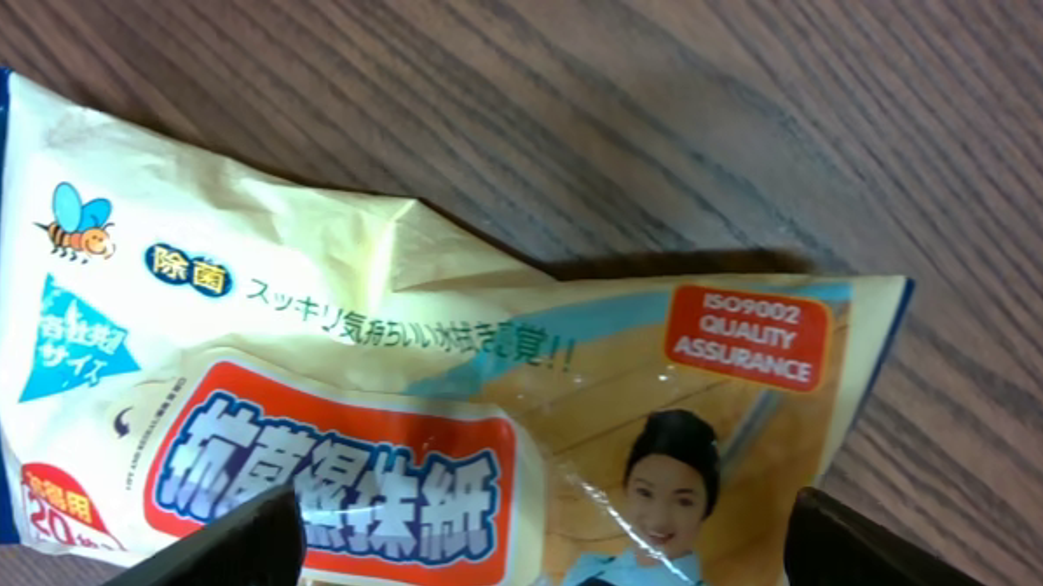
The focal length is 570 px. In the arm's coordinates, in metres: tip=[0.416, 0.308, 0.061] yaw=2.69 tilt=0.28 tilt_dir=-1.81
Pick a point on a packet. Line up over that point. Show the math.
Packet: pixel (548, 442)
Going straight down, the gripper lands at: (544, 483)
Gap right in the picture ≈ 0.000 m
Gap up in the picture ≈ 0.007 m
Picture right, in the arm's axes = (cos(yaw), sin(yaw)) = (cos(2.69), sin(2.69)) = (-0.900, 0.436)
Picture up, in the arm's axes = (-sin(yaw), cos(yaw)) = (-0.436, -0.900)
Move = gap right × picture right + gap up × picture up = 0.000 × (-0.900, 0.436) + 0.007 × (-0.436, -0.900) = (-0.003, -0.006) m
Target = tip + move = (0.416, 0.308) + (-0.003, -0.006) = (0.413, 0.302) m
Distance to move = √((-0.003)² + (-0.006)²) = 0.007 m
Lined up before the move (within 0.02 m)? 0.007 < 0.02, so yes
